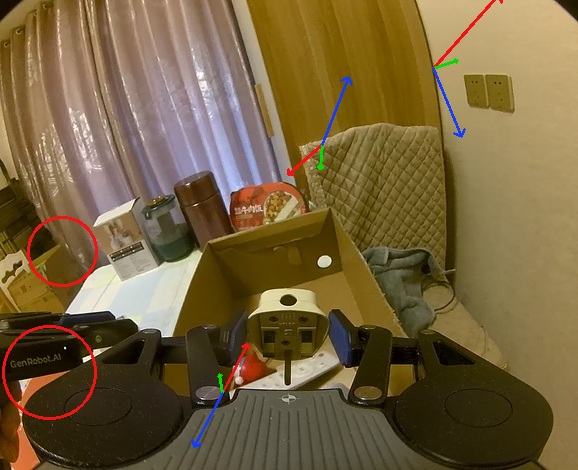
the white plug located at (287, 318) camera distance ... 13.0 centimetres
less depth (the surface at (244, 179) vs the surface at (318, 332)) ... The surface at (318, 332)
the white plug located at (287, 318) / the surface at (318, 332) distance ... 1.8 centimetres
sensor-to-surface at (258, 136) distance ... 140.3 centimetres
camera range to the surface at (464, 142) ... 61.5 centimetres
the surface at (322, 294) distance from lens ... 44.7 centimetres
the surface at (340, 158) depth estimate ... 66.1 centimetres
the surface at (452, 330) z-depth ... 63.5 centimetres
